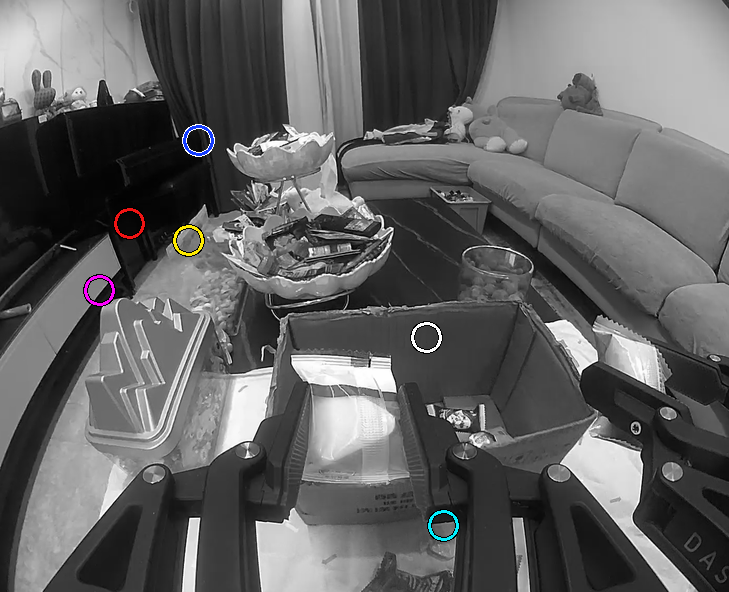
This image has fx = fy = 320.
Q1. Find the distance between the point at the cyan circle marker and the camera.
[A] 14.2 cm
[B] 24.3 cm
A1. B

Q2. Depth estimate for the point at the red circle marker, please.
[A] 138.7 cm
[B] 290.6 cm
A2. A

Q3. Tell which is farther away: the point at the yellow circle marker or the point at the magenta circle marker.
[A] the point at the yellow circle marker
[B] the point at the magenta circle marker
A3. B

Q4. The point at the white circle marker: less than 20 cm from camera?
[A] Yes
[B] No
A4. B

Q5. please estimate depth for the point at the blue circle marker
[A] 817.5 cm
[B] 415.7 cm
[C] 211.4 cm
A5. C

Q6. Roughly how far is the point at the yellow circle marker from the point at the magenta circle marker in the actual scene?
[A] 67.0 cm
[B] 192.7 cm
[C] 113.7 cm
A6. C

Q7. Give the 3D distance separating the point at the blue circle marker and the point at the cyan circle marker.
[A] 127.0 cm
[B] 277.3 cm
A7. B

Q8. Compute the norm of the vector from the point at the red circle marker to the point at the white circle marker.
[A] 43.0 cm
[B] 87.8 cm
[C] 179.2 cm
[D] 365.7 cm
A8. C

